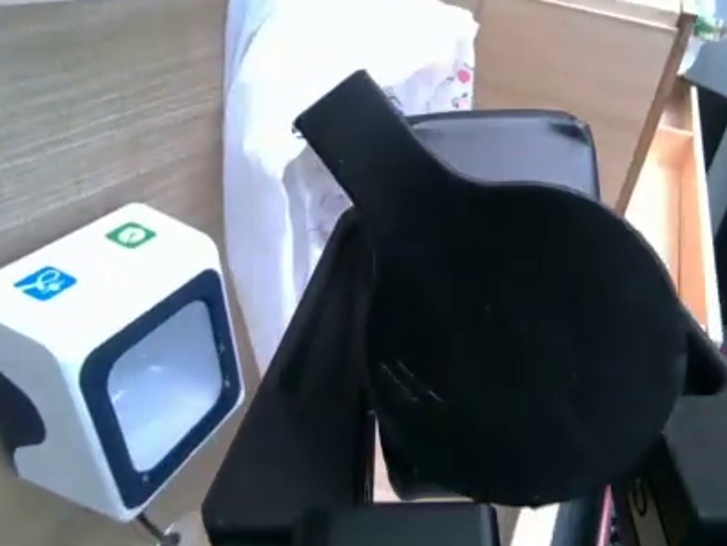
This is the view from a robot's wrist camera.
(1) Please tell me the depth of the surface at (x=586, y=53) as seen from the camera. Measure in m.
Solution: 0.718 metres
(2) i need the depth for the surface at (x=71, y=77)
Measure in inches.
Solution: 10.2 inches
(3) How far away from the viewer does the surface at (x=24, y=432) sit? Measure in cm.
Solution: 28.0 centimetres
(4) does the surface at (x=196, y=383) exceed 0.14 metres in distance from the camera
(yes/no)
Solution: yes
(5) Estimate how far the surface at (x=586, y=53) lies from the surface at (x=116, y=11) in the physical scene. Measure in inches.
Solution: 24.4 inches
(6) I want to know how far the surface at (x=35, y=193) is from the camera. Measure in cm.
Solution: 26.6 centimetres
